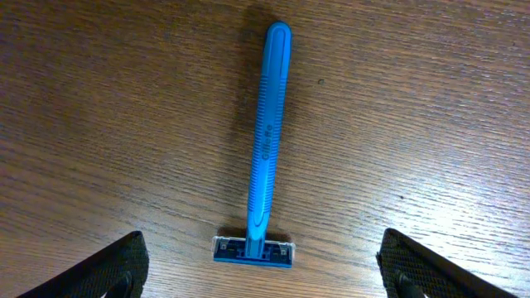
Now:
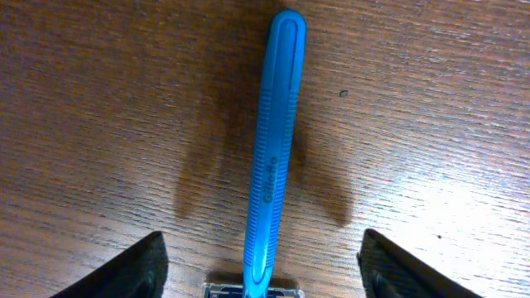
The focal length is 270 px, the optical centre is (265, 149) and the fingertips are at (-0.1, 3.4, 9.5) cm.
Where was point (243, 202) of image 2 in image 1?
[247, 167]
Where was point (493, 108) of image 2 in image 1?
[432, 93]
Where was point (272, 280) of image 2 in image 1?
[268, 230]
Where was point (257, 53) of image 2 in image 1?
[258, 52]
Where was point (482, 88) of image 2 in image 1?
[422, 78]
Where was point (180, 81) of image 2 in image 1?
[202, 72]
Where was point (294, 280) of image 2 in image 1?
[287, 235]
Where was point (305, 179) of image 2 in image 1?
[294, 148]
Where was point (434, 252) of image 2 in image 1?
[398, 211]
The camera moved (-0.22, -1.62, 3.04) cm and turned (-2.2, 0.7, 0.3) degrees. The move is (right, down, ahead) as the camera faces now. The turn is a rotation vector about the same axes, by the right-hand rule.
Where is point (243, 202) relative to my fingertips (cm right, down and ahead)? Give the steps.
In image 1: (247, 167)
Lens distortion: small
Corrected for the turn = (247, 167) rotated by (2.2, -0.7, -0.3) degrees = (244, 157)
Shift in y = 157 - 202 = -45 px
Pixels from centre = 157 - 149 = 8 px
Depth = (focal length × move down - pixels from centre × move ahead) / shift = (270 × (-1.62) - 8 × 3.04) / (-45) = (-437.4 - 24.32) / (-45) = -461.72 / (-45) = 10.3 cm
Right of the camera = (x - centre x) × depth / focal length = (243 - 265) × 10.3 / 270 = -0.8 cm
Down from the camera = (y - centre y) × depth / focal length = (202 - 149) × 10.3 / 270 = 2.0 cm
From the fingertips = (right, down, depth) - fingertips = (-0.8, 2.0, 10.3) - (-0.1, 3.4, 9.5) = (-0.7, -1.4, 0.8) cm
Between the fingers? maybe
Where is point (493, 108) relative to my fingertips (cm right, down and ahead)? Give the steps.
In image 1: (432, 93)
Lens distortion: small
Corrected for the turn = (432, 93) rotated by (2.2, -0.7, -0.3) degrees = (429, 82)
Shift in x = 429 - 493 = -64 px
Pixels from centre = 429 - 265 = 164 px
Depth = (focal length × move right - pixels from centre × move ahead) / shift = (270 × (-0.22) - 164 × 3.04) / (-64) = (-59.4 - 498.56) / (-64) = -557.96 / (-64) = 8.7 cm
Right of the camera = (x - centre x) × depth / focal length = (493 - 265) × 8.7 / 270 = 7.3 cm
Down from the camera = (y - centre y) × depth / focal length = (108 - 149) × 8.7 / 270 = -1.3 cm
From the fingertips = (right, down, depth) - fingertips = (7.3, -1.3, 8.7) - (-0.1, 3.4, 9.5) = (7.4, -4.7, -0.8) cm
Between the fingers? no
